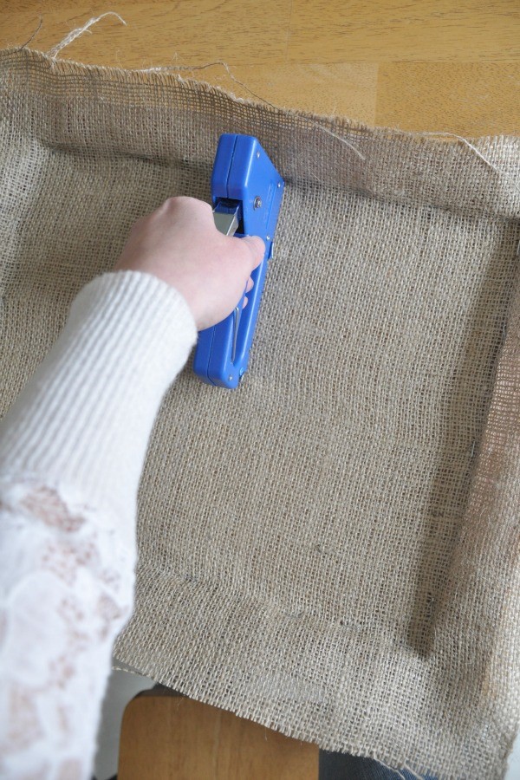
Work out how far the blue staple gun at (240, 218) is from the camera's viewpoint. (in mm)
669 millimeters.

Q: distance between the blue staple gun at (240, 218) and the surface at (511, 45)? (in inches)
10.0 inches.

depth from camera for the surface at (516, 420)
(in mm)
642 millimeters.

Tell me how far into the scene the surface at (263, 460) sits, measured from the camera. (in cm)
68.7 centimeters.

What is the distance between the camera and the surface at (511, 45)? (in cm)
72.6 centimeters.

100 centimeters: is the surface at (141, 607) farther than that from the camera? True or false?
False.

